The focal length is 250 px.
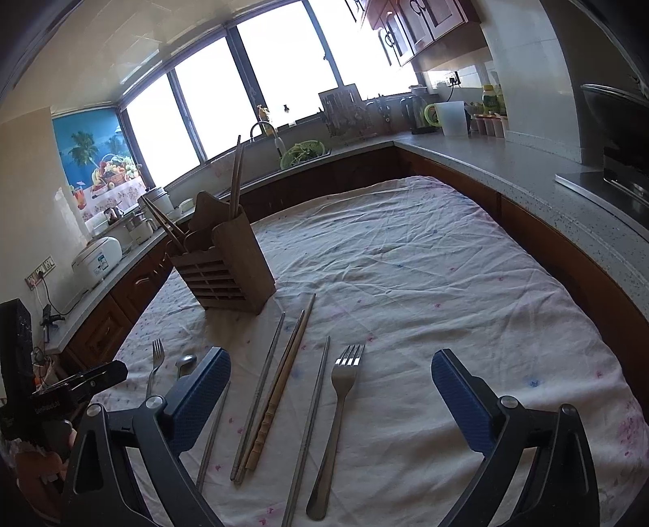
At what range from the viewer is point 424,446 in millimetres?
142

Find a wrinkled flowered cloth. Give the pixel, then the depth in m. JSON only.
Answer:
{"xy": [405, 260], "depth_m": 0.338}

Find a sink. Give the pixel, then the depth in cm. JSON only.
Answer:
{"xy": [277, 173], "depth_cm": 127.8}

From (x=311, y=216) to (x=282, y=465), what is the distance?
1.737ft

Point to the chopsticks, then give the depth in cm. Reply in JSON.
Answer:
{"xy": [280, 385], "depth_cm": 23.0}

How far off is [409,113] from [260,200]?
0.959m

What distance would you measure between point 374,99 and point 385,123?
185mm

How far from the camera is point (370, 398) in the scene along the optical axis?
0.638ft

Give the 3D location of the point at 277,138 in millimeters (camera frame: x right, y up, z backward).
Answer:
(-361, 957, -1498)

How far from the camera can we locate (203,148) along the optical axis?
70.85 inches

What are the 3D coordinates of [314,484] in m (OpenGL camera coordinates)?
(-0.011, -0.156, -0.141)

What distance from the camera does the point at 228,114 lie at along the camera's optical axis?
1.645 meters

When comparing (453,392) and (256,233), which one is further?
(256,233)

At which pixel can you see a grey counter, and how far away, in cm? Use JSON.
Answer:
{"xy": [527, 169], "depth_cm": 35.8}

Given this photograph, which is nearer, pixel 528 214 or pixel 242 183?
pixel 528 214

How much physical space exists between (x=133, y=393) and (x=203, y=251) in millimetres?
263

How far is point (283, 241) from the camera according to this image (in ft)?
1.775

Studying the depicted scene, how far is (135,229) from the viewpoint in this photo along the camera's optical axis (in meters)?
1.268

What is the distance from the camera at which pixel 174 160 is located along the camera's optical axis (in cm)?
182.0

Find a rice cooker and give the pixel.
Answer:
[97,256]

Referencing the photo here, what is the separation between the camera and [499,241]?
0.964ft

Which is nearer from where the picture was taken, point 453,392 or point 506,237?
point 453,392
